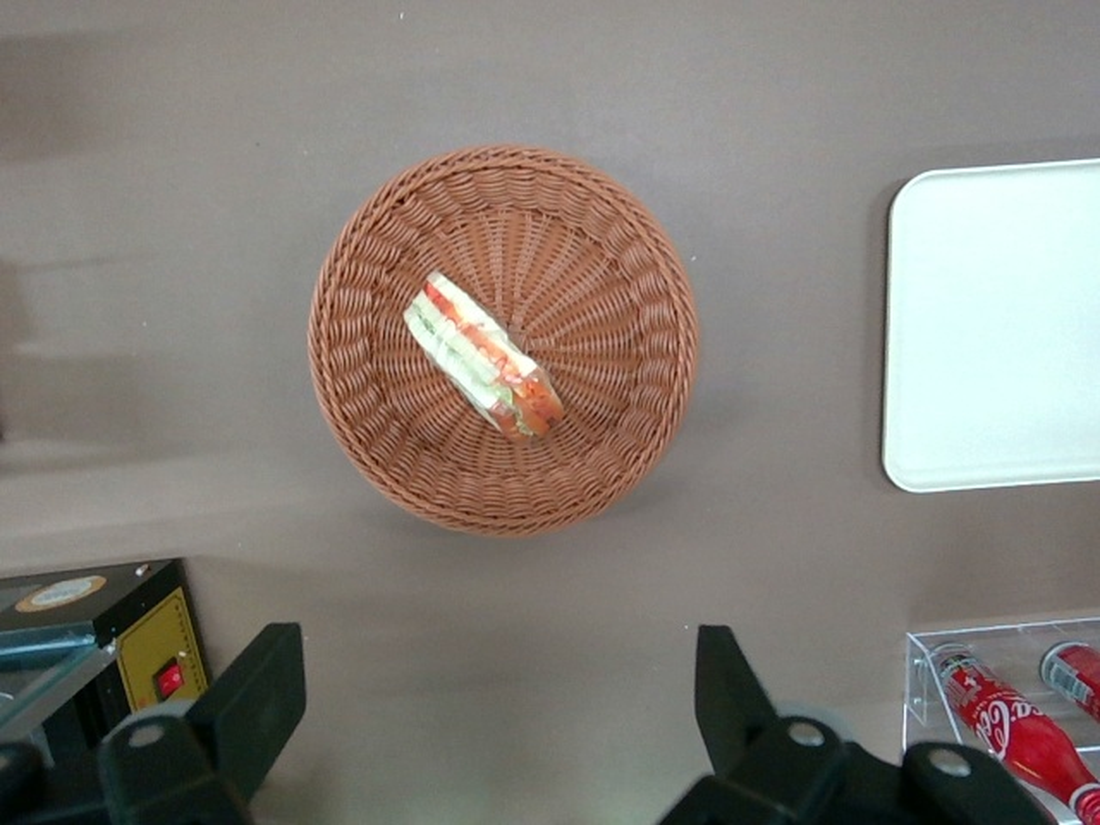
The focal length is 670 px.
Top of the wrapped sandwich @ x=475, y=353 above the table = 5.2 in.
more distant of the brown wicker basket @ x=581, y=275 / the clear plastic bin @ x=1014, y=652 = The clear plastic bin.
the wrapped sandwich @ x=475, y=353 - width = 1.9 in.
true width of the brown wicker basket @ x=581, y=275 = 11.4 in.
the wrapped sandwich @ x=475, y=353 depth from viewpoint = 17.9 in.
